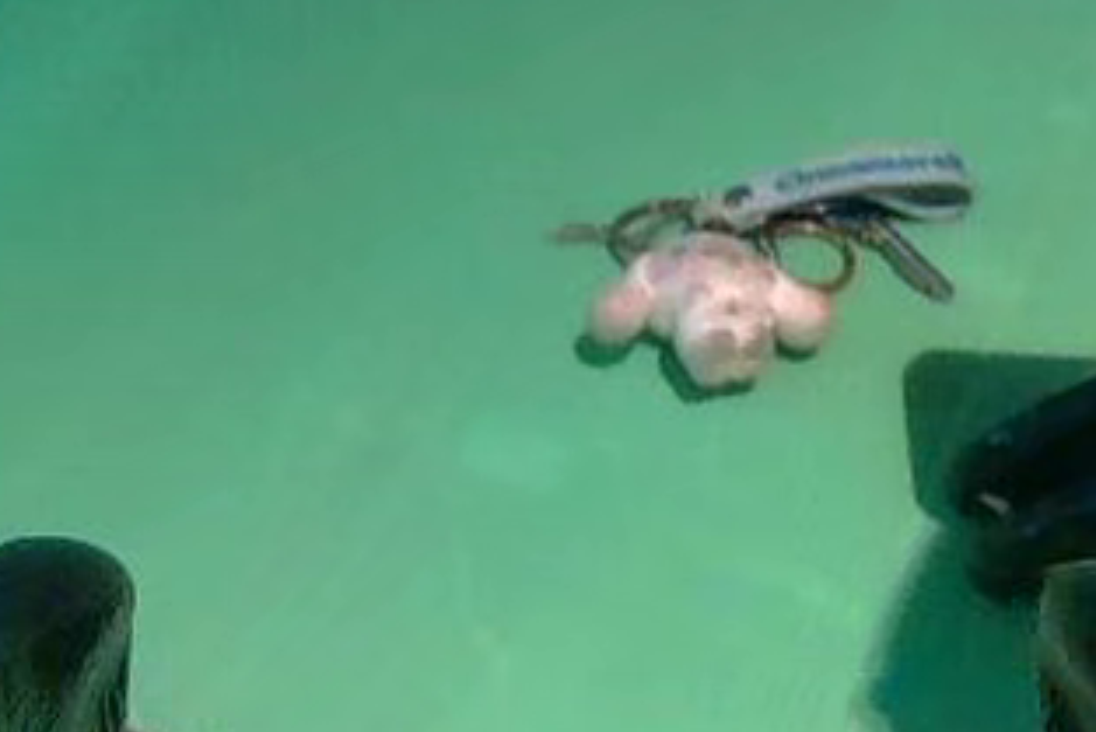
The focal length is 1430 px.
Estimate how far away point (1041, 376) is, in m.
0.32
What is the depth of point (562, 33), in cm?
39.6
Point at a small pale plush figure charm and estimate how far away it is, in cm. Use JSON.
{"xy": [705, 292], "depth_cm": 31.5}
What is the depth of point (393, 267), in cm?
34.8
